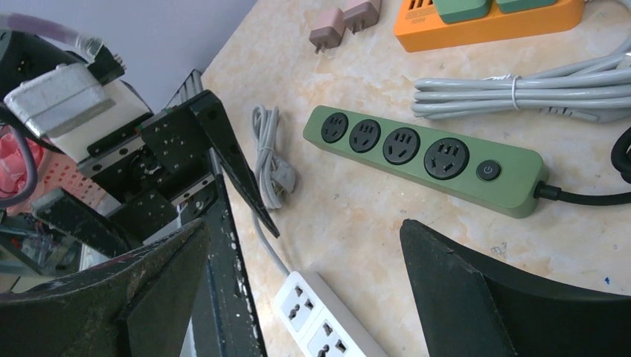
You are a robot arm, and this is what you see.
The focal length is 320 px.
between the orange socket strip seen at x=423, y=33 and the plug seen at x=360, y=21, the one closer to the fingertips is the orange socket strip.
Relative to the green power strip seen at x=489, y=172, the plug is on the left in the image.
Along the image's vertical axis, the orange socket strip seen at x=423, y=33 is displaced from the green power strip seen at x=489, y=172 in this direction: up.
